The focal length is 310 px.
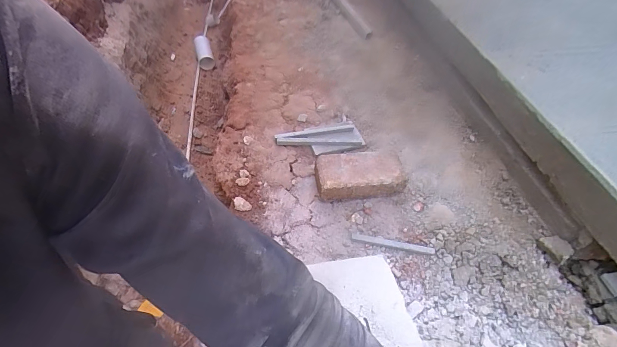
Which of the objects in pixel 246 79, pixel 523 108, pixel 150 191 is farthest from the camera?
pixel 246 79

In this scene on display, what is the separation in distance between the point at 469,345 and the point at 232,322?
53.7 centimetres

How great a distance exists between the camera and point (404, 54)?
1.133 m

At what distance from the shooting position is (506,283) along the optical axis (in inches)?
24.80

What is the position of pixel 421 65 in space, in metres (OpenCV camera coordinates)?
(0.387, -0.371, 1.061)

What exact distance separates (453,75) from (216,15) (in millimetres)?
2205

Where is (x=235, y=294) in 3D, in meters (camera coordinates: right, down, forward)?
(-0.044, 0.073, 0.188)

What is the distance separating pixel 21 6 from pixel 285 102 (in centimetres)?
84.1

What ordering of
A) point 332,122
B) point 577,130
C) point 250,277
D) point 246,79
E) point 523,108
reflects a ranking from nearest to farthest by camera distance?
point 250,277, point 577,130, point 523,108, point 332,122, point 246,79

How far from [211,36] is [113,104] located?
107.67 inches

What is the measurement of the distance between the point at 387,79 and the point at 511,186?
19.61 inches

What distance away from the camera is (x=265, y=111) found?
2.954 ft

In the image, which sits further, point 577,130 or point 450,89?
point 450,89

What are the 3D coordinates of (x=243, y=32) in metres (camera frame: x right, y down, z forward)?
(-0.260, -0.562, 1.231)

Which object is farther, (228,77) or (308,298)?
(228,77)

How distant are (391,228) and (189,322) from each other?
58.3 cm

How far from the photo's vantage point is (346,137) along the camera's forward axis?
0.842m

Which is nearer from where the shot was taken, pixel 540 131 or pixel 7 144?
pixel 7 144

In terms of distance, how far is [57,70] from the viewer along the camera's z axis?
0.136 metres

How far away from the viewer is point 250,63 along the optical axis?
3.603 feet

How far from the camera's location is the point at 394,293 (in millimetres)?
549

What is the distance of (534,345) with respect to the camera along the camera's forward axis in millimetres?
555

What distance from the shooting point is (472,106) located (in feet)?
2.973
